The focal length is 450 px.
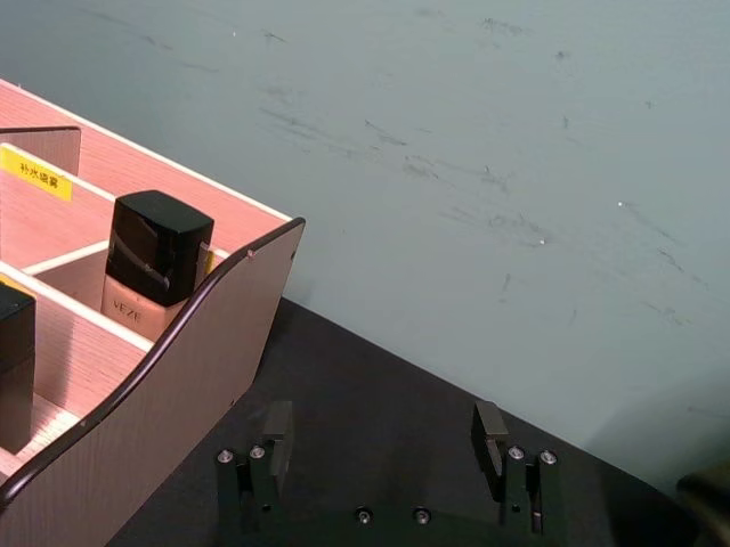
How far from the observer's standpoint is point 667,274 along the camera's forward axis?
1.141ft

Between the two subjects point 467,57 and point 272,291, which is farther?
point 467,57

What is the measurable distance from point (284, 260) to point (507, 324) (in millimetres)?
227

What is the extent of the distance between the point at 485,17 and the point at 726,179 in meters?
0.207

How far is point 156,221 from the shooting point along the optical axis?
0.191 metres

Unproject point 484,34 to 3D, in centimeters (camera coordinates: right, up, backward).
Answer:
(9.1, 17.8, -33.1)

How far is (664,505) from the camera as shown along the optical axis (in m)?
0.373

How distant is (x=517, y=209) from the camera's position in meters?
0.366

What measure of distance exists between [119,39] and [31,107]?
0.553ft

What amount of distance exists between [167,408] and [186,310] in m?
0.053

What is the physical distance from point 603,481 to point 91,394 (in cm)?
38.7

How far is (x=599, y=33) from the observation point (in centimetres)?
30.9

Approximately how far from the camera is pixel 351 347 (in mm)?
415

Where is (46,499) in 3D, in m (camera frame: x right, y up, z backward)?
(-0.104, -0.075, -0.147)

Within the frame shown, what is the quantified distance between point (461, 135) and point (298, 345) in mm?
222

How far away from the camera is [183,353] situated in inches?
7.69

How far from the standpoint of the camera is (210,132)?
1.402 ft

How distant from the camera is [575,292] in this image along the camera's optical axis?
374 mm

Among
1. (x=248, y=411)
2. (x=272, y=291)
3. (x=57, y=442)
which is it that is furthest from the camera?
(x=248, y=411)

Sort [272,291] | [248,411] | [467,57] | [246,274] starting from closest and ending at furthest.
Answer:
[246,274] < [272,291] < [248,411] < [467,57]

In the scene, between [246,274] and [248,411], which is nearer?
[246,274]

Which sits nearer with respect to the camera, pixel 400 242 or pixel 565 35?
pixel 565 35

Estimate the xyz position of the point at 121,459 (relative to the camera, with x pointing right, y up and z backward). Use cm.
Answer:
(-10.0, -7.8, -18.5)
